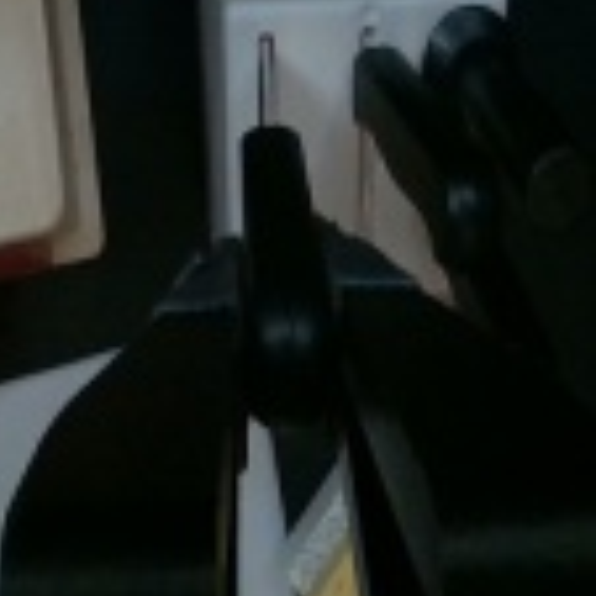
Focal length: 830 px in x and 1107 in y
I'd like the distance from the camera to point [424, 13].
20.9cm
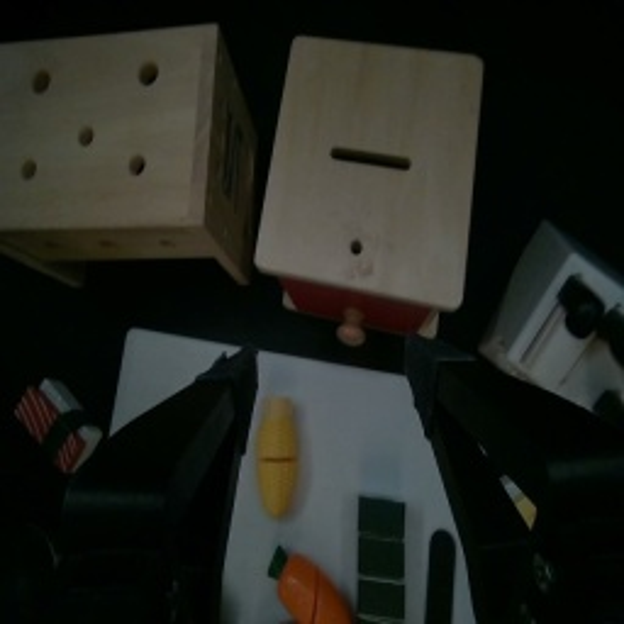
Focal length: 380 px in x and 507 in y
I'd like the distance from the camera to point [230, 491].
11.3cm
